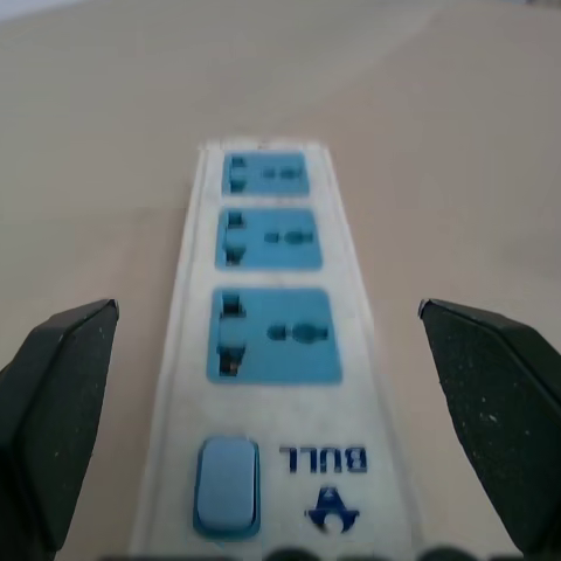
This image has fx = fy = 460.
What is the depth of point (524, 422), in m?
0.07
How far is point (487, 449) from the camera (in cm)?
7.8
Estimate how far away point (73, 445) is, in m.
0.08
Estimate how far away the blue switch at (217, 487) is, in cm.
8.8
